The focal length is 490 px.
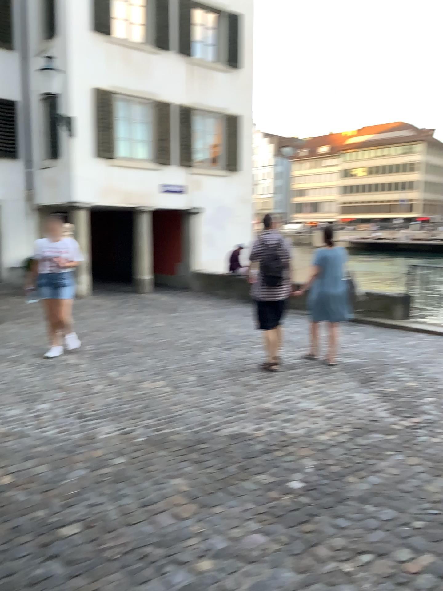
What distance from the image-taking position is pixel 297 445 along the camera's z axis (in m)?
3.41

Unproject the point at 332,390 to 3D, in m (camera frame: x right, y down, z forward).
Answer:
(1.07, 0.97, 4.71)

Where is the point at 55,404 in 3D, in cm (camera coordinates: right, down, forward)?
(-138, 96, 412)

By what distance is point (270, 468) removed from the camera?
120 inches

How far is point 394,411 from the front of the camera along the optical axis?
4.16 m

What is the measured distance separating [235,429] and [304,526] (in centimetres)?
128

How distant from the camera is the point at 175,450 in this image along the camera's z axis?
3.29 m

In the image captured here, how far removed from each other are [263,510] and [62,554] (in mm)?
1007

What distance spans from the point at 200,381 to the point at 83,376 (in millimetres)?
1172

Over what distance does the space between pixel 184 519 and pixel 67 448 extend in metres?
1.17

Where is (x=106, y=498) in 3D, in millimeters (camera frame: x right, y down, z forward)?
(-622, 1139, 2676)

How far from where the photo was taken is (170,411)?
13.3 feet

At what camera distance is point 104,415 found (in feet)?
12.8

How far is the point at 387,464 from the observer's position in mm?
3160

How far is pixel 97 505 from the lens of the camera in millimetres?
2609

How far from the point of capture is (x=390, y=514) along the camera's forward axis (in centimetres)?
258
